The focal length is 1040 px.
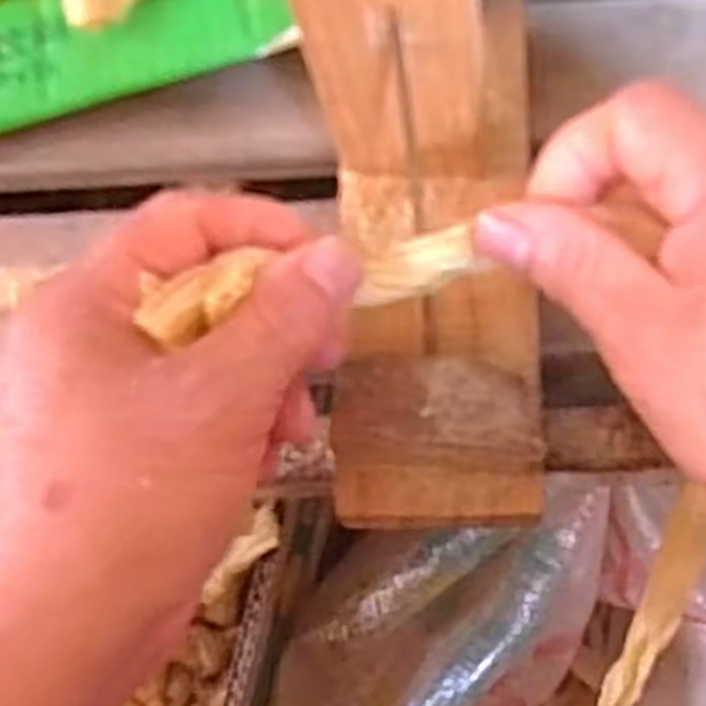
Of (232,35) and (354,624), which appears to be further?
(354,624)

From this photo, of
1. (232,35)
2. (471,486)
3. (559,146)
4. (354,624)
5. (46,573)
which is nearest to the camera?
(46,573)

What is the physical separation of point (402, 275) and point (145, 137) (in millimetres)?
131

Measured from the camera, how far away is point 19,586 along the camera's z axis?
0.720ft

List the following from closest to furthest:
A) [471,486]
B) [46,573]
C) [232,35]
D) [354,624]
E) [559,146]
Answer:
[46,573] → [559,146] → [471,486] → [232,35] → [354,624]

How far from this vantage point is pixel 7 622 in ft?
0.711

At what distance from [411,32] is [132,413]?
113 millimetres

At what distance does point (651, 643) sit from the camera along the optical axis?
13.84 inches

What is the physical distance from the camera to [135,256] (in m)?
0.253

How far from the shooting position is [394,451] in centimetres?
28.5

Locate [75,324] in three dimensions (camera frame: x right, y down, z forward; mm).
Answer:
(-62, -6, 240)

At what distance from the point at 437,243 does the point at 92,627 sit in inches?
4.99

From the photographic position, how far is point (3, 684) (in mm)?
214

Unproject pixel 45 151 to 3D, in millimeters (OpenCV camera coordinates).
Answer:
(-104, -68, 367)

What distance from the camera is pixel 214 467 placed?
23.8 centimetres

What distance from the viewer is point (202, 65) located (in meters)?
0.346

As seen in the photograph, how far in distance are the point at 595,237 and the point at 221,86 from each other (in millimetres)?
157

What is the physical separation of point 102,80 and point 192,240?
0.113 meters

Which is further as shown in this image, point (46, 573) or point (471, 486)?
point (471, 486)

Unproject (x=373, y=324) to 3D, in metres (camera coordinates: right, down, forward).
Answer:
(0.007, -0.008, 0.310)

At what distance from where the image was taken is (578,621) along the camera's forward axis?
0.430 meters

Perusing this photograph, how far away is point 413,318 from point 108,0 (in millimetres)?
147

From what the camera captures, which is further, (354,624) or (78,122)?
(354,624)
